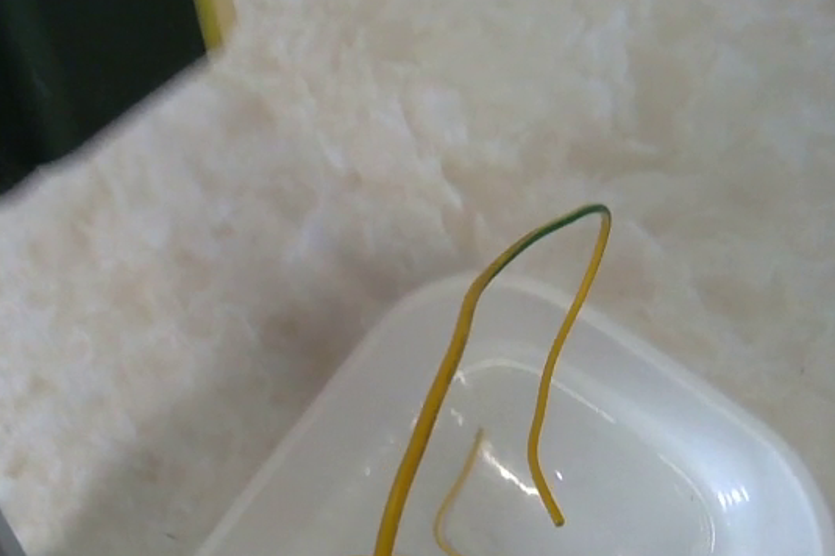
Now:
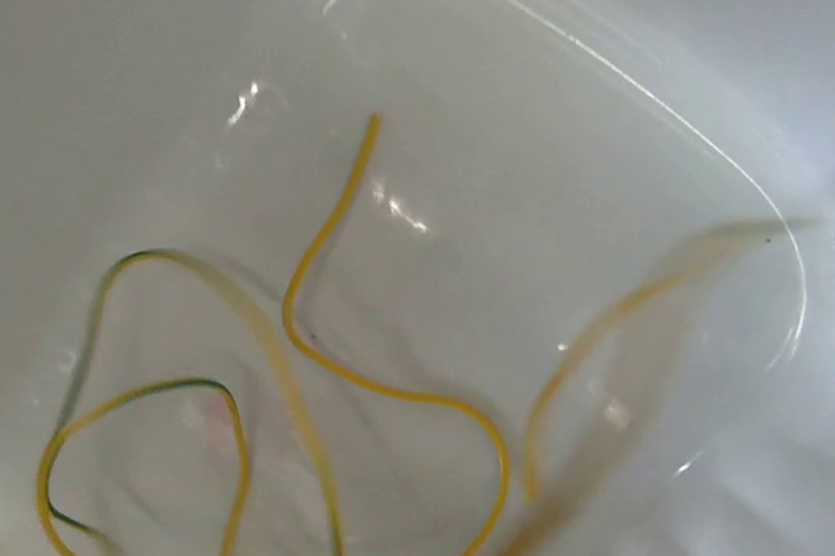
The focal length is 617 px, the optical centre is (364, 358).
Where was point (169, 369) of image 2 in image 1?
out of view
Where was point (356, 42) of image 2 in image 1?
[475, 392]
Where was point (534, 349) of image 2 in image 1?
[573, 552]
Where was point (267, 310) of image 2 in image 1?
[424, 525]
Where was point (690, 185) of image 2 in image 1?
[648, 468]
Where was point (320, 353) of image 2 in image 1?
[453, 551]
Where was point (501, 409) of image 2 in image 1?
out of view
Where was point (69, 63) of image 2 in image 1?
[324, 391]
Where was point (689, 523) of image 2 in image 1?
out of view
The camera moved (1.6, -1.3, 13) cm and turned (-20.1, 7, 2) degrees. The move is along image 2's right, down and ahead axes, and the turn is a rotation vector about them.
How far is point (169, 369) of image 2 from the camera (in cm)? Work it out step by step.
Same point in image 1: out of view, so can't triangulate
Depth ≈ 15.1 cm
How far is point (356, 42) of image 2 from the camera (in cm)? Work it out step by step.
Same point in image 1: (475, 392)
Lens distortion: small
Corrected for the turn = (475, 392) rotated by (20.1, -7, -2) degrees = (398, 168)
Parallax in y = 168 − 42 = 126 px
Pixels from centre = 168 − 358 = -190 px
Depth = (focal length × move down − pixels from centre × move ahead) ÷ parallax = (617 × (-1.3) − (-190) × 13) ÷ 126 = (-802.1 − (-2470)) ÷ 126 = 1667.9 ÷ 126 = 13.2 cm
